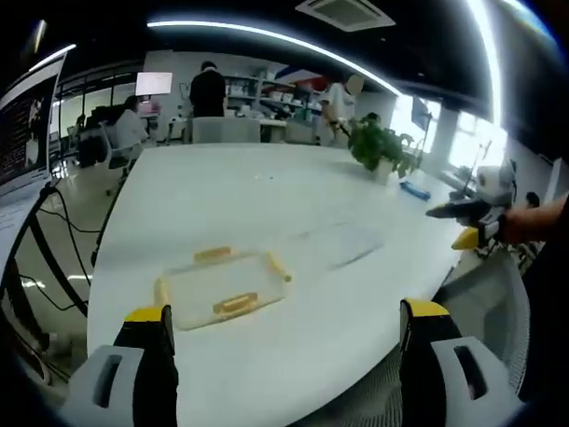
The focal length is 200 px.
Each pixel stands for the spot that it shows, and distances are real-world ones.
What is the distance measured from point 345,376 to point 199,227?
1.192ft

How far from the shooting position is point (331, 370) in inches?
6.88

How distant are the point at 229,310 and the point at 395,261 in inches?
13.63

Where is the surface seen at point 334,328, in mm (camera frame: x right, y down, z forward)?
(67, 157, 230)

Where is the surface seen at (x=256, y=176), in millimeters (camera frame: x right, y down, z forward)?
(-94, -126, 664)

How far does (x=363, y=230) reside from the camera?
46.3cm

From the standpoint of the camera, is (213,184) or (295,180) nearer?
(213,184)

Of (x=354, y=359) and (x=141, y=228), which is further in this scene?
(x=141, y=228)

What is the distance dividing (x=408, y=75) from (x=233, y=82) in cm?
436.9

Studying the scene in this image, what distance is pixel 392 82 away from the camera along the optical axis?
3836mm

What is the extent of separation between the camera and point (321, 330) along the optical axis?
0.226m

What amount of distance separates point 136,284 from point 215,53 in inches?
203.52

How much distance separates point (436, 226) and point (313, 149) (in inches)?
37.65

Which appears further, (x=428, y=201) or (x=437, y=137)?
(x=437, y=137)

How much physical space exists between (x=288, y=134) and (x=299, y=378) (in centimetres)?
288.6

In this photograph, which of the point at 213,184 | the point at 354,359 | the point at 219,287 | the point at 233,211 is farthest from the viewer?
the point at 213,184

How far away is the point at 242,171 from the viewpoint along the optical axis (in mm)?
698

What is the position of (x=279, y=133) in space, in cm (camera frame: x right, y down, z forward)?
(-8.6, -130.3, 305.3)

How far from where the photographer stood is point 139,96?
5.737 feet

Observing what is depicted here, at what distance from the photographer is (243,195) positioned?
52.9 cm

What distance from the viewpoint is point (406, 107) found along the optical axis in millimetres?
4004

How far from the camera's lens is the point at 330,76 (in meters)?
4.429

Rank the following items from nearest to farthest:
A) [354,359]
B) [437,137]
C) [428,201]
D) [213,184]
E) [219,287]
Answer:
1. [354,359]
2. [219,287]
3. [213,184]
4. [428,201]
5. [437,137]
